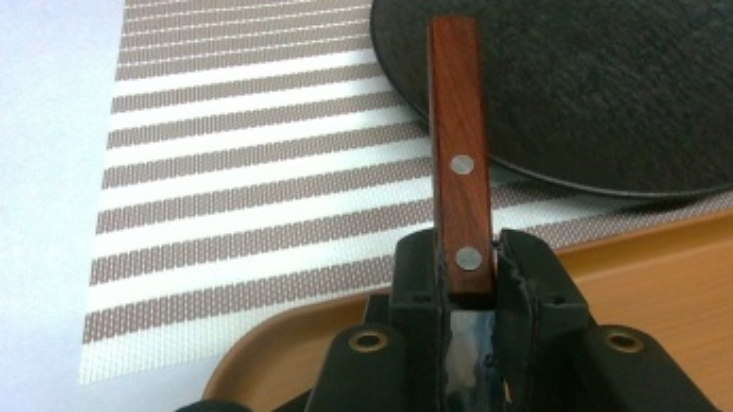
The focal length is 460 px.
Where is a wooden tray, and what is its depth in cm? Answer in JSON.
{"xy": [717, 287], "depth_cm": 16.7}
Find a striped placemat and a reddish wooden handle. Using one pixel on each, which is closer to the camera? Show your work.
Striped placemat: pixel (241, 192), depth ≈ 18.8 cm
Reddish wooden handle: pixel (457, 149), depth ≈ 10.4 cm
Comparison: 10.4 < 18.8
Closer: reddish wooden handle
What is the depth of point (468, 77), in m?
0.11
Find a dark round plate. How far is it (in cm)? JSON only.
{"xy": [634, 86], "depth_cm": 21.6}
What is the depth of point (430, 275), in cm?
8.5
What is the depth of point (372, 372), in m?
0.07
